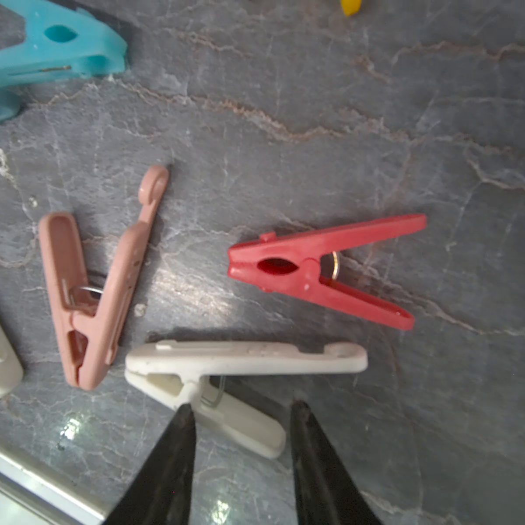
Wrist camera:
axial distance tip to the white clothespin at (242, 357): 0.9 cm
